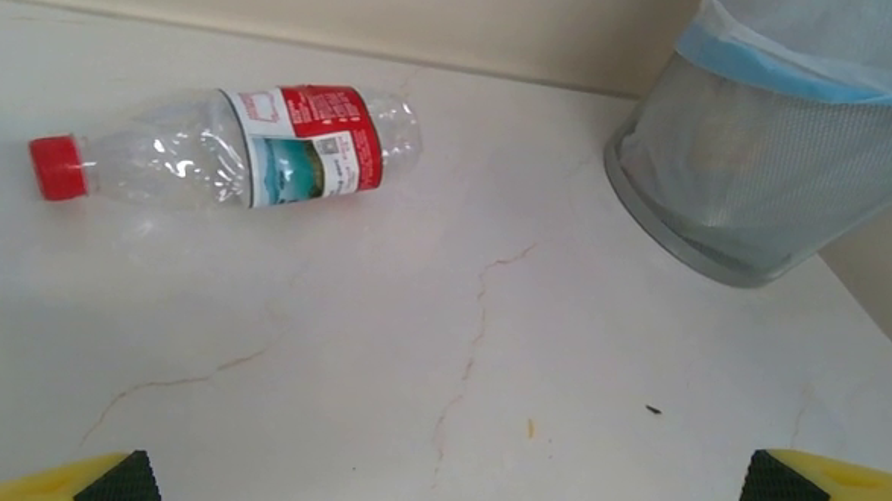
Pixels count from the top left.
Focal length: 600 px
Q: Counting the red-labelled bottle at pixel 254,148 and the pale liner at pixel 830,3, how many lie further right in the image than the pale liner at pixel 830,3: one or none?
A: none
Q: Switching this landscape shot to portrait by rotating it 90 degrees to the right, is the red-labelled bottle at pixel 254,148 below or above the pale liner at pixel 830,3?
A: above
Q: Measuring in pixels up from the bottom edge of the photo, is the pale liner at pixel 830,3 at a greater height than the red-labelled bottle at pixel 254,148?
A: yes
